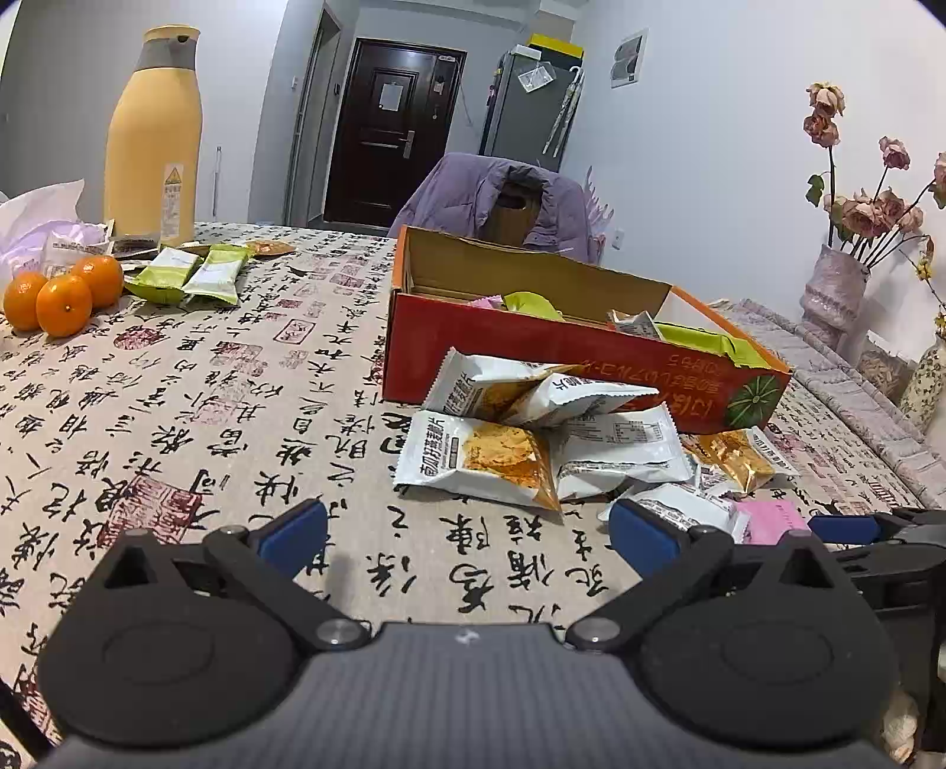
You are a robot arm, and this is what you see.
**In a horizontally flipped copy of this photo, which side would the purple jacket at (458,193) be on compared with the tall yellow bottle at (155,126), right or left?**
left

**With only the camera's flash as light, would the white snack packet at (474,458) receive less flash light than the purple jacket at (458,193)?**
no

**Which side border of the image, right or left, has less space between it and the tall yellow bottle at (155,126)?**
left

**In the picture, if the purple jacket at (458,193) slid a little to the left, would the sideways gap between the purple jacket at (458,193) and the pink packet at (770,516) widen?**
yes

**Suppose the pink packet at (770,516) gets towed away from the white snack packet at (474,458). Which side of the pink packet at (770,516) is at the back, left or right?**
left

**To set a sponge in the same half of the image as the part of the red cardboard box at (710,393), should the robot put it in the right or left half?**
right

